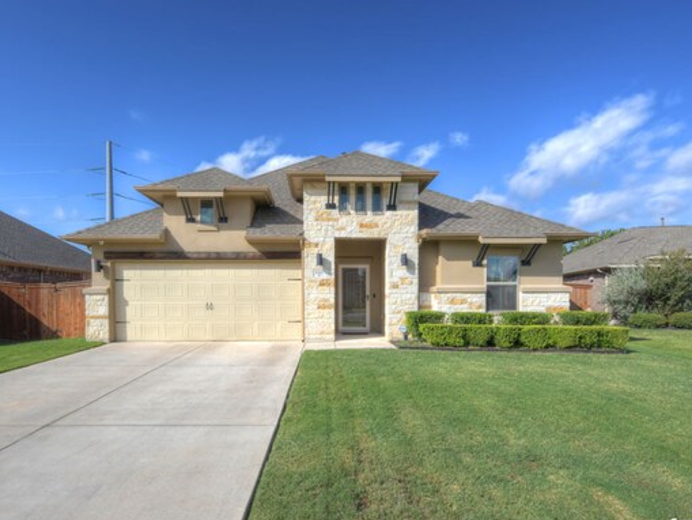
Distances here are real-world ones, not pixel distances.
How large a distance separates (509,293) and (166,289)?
1025cm

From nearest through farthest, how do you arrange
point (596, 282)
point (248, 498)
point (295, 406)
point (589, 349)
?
point (248, 498)
point (295, 406)
point (589, 349)
point (596, 282)

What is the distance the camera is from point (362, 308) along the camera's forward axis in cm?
1246

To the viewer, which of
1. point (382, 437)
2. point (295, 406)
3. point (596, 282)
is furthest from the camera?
point (596, 282)

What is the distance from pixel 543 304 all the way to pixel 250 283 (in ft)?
28.6

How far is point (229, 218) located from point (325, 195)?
118 inches

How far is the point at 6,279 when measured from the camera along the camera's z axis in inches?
567

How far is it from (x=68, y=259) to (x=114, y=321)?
11.1 meters

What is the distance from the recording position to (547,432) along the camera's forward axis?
14.5 ft

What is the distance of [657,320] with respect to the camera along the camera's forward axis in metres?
14.1

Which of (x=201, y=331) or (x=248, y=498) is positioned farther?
(x=201, y=331)

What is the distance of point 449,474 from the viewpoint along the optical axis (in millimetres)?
3413

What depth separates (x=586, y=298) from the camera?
53.0 ft

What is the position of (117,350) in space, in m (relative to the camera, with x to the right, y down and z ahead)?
(-5.97, 2.35, 9.43)

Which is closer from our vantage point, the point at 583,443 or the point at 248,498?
the point at 248,498

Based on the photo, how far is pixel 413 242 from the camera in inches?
430

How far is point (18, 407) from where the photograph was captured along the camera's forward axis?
509cm

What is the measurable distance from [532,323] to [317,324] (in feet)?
19.5

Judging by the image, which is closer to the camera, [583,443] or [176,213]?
[583,443]

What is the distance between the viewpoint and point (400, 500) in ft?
9.94

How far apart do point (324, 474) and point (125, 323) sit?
9756mm

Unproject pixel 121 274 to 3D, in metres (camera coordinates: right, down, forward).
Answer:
(-6.70, 0.42, 10.74)

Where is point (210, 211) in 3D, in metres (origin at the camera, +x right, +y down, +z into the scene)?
(-4.12, -1.47, 10.98)
